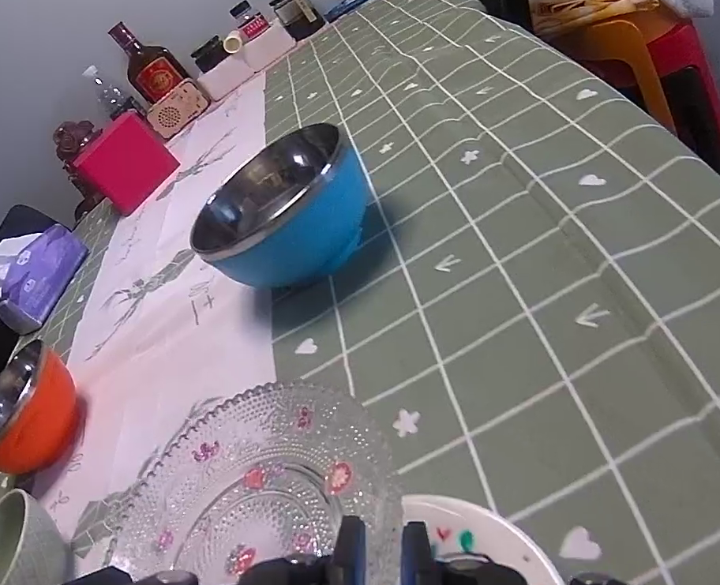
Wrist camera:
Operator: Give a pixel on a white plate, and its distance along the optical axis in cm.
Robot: <472, 535>, 19.0 centimeters
